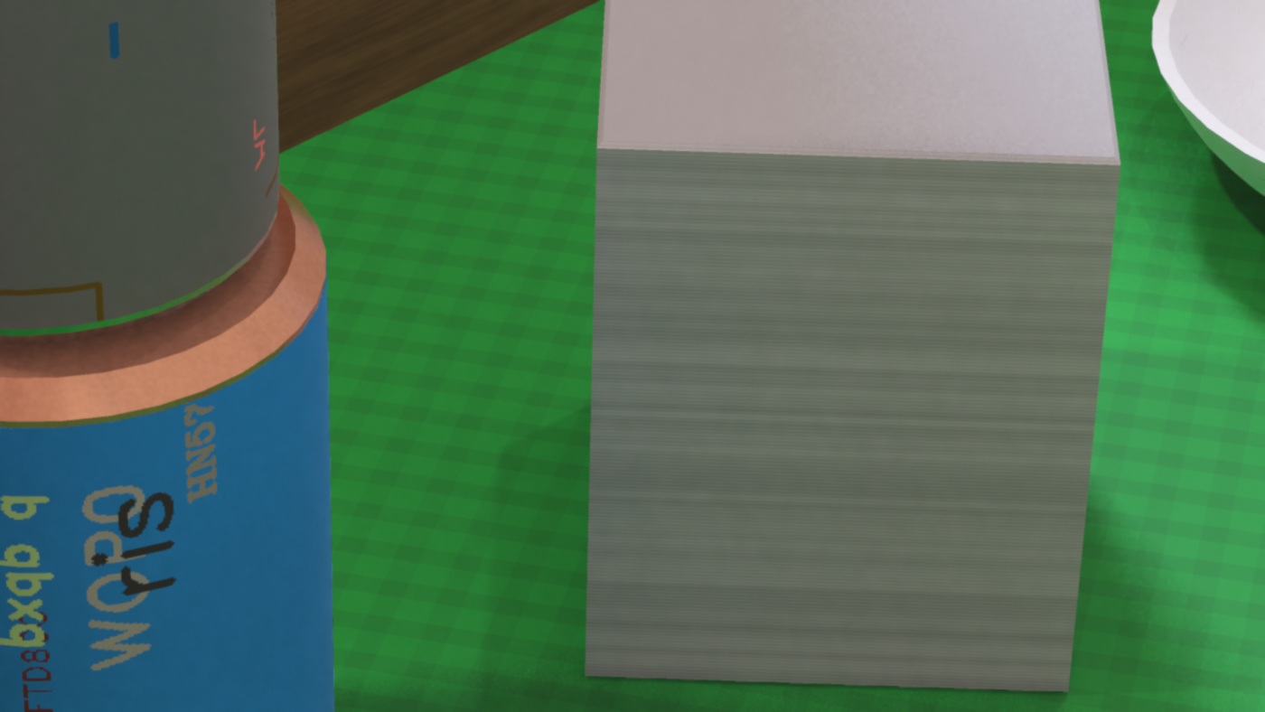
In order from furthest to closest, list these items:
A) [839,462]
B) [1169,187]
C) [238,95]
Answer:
1. [1169,187]
2. [839,462]
3. [238,95]

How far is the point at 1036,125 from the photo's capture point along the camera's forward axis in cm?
64.9

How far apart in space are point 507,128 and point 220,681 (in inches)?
9.99

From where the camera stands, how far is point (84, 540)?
577 mm

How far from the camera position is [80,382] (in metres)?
0.567

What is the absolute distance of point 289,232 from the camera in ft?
1.959

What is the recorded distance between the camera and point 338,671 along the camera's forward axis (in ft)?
2.284

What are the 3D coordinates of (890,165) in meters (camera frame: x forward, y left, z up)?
(0.643, -0.037, 0.028)

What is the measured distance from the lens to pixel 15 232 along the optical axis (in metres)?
0.559

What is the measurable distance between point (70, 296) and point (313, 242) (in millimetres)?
45

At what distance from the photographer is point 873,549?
681 millimetres

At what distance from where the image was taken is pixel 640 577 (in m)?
0.685

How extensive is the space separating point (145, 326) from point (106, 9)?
0.051 meters

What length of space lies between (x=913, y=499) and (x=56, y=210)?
16.9 centimetres

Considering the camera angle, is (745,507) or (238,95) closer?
(238,95)

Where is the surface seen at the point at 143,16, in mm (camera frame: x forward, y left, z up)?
(548, 61, 42)

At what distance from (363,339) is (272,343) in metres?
0.194

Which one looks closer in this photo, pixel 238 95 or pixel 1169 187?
pixel 238 95

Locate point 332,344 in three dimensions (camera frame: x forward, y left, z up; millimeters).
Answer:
(773, 52, 2)

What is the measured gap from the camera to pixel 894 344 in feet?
2.164

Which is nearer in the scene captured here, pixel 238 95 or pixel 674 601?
pixel 238 95

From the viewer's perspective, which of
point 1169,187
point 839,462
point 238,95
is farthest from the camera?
point 1169,187

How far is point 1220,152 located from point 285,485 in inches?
10.07
